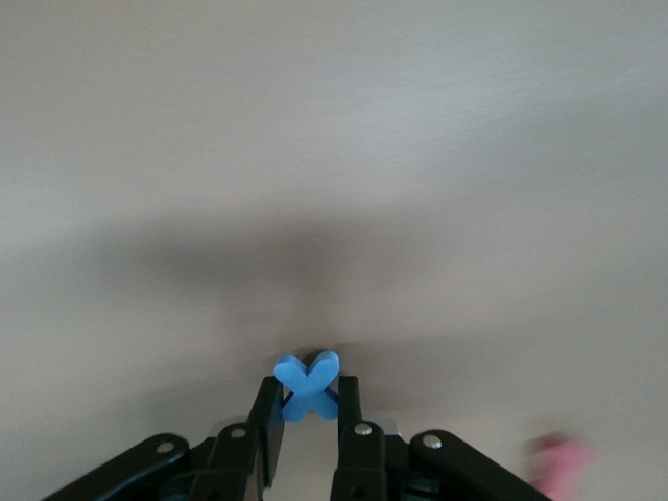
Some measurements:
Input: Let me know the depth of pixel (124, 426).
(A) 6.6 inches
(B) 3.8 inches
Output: (A) 6.6 inches
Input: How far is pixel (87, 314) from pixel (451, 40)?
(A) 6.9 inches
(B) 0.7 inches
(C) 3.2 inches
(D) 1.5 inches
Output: (A) 6.9 inches
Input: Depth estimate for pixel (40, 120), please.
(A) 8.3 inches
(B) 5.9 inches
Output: (B) 5.9 inches
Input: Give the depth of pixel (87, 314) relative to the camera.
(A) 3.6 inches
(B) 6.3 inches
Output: (B) 6.3 inches
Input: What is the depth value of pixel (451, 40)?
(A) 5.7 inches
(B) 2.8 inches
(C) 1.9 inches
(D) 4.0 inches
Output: (A) 5.7 inches
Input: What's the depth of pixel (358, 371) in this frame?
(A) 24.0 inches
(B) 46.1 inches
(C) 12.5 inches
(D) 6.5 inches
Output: (D) 6.5 inches
